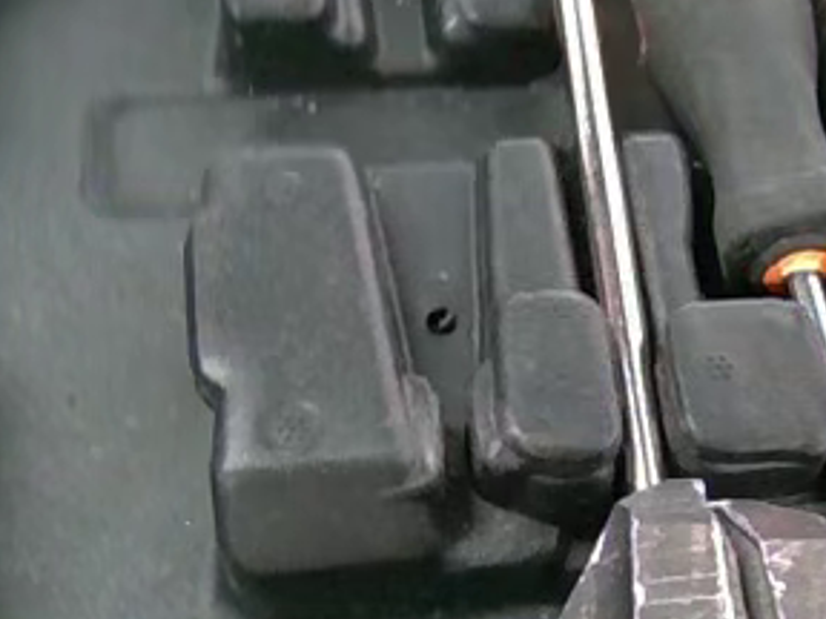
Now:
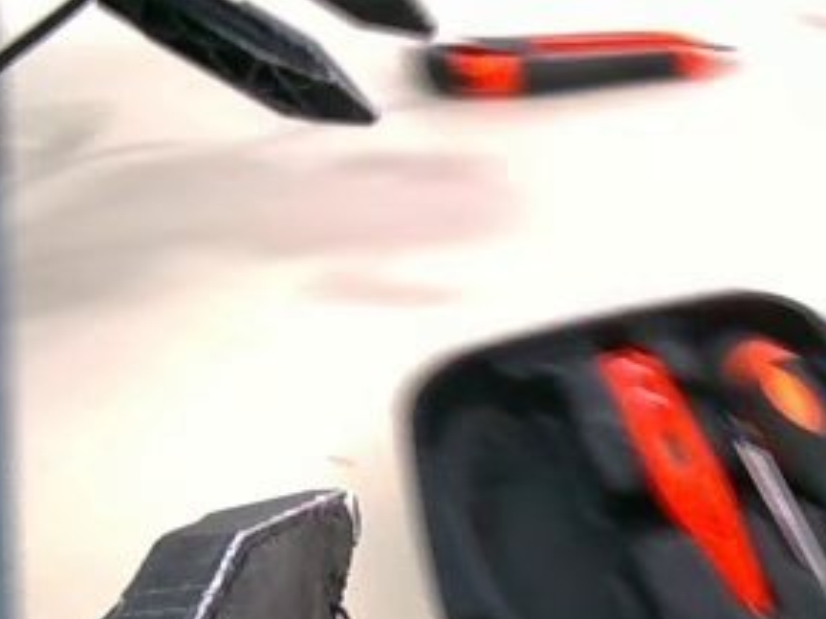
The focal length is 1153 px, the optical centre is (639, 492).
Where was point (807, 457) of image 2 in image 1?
[687, 19]
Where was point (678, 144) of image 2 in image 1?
out of view
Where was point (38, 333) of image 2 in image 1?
out of view
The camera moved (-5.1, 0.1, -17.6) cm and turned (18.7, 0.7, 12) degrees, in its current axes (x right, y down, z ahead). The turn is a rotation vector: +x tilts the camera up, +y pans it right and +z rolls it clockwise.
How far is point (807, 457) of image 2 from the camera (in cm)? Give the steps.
Match in image 1: (687, 19)
Lens distortion: small
With the camera's turn undone = (687, 19) rotated by (-18.7, -0.7, -12) degrees = (615, 419)
Shift in x = 615 − 807 = -192 px
Pixels from centre = 615 − 639 = -24 px
Depth = (focal length × move right − pixels from centre × move ahead) / shift = (1153 × (-5.1) − (-24) × (-17.6)) / (-192) = (-5880.3 − 422.4) / (-192) = -6302.7 / (-192) = 32.8 cm
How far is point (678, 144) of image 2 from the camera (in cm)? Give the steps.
Match in image 1: out of view, so can't triangulate
Depth by eye ≈ 50.3 cm
